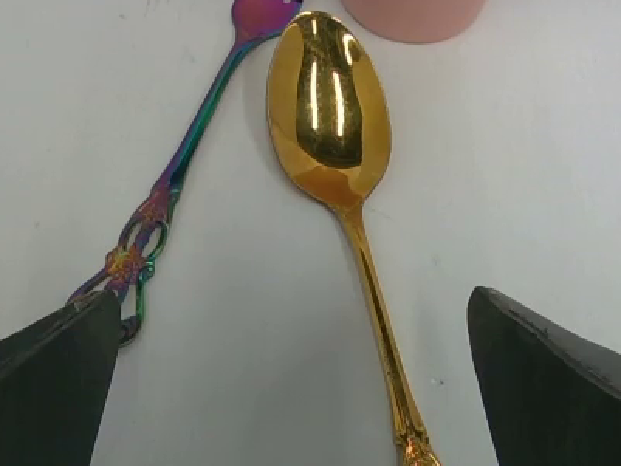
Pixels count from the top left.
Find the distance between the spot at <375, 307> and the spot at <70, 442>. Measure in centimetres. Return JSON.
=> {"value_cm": 10.3}
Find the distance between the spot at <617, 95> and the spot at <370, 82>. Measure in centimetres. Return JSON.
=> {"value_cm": 10.2}
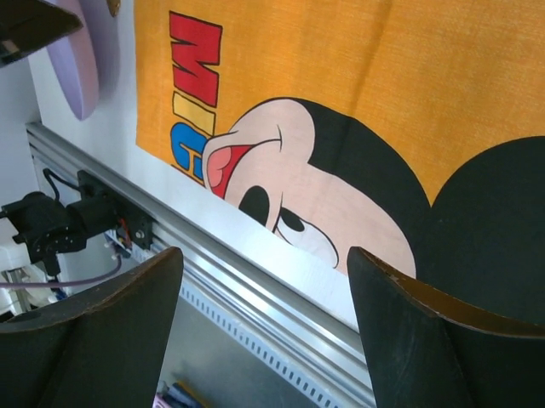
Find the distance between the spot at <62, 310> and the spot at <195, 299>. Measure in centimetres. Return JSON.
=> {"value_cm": 45.8}
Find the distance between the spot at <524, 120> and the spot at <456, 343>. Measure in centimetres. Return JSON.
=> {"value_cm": 19.7}
